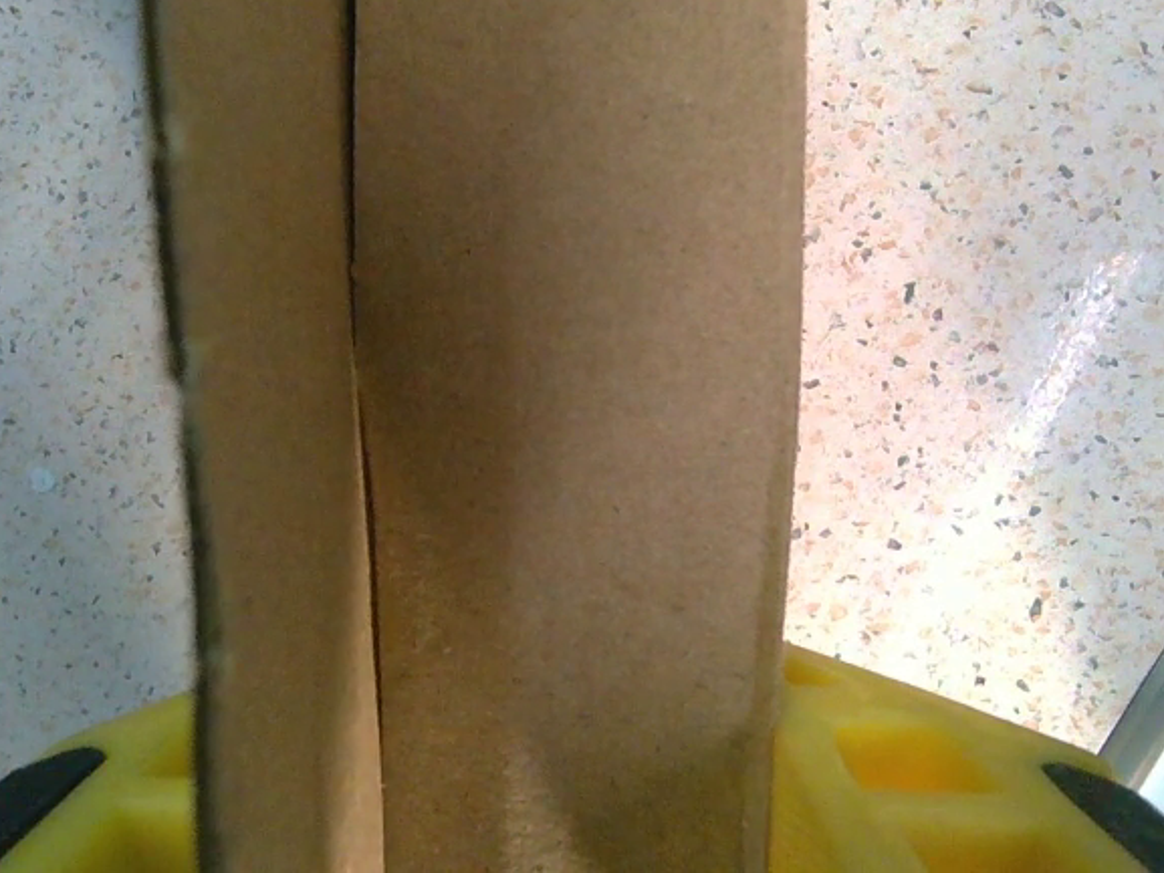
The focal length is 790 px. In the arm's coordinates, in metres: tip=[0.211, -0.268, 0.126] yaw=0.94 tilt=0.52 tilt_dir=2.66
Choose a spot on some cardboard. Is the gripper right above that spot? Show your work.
Cardboard: at (565, 146)
Where the gripper would land: (569, 676)
Gap right in the picture ≈ 0.003 m
Gap up in the picture ≈ 0.052 m
Picture right, in the arm's axes = (cos(yaw), sin(yaw)) = (cos(0.94), sin(0.94)) = (0.590, 0.808)
Picture up, in the arm's axes = (-sin(yaw), cos(yaw)) = (-0.808, 0.590)
Move = gap right × picture right + gap up × picture up = 0.003 × (0.590, 0.808) + 0.052 × (-0.808, 0.590) = (-0.040, 0.033) m
New position = tip + move = (0.211, -0.268) + (-0.040, 0.033) = (0.171, -0.235) m
Length of the move = √((-0.040)² + 0.033²) = 0.052 m
Lined up (within 0.02 m)? 0.052 ≥ 0.02, so no
